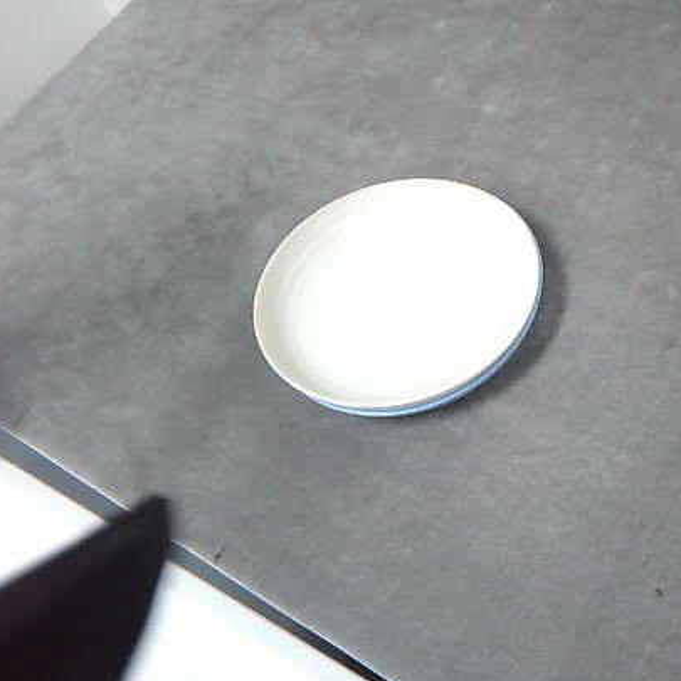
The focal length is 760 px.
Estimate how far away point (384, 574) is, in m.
0.448
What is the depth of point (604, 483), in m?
0.443
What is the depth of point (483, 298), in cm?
52.4
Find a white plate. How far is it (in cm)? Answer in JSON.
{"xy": [399, 295], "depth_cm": 54.8}
